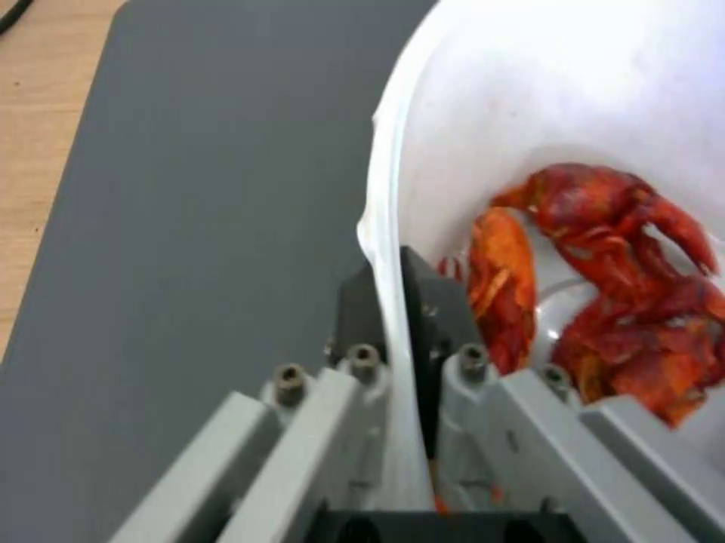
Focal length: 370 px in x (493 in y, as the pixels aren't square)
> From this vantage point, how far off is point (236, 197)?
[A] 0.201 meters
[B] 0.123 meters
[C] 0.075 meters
[A] 0.201 meters
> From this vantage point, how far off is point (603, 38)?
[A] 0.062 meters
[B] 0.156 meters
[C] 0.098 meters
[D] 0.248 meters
[B] 0.156 meters
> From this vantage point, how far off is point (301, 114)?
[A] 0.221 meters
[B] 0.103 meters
[A] 0.221 meters
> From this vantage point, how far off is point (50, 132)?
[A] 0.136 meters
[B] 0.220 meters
[B] 0.220 meters
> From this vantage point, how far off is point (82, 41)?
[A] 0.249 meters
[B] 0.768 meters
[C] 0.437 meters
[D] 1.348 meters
[A] 0.249 meters
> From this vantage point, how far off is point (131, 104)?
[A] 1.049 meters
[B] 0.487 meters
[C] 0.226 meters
[C] 0.226 meters
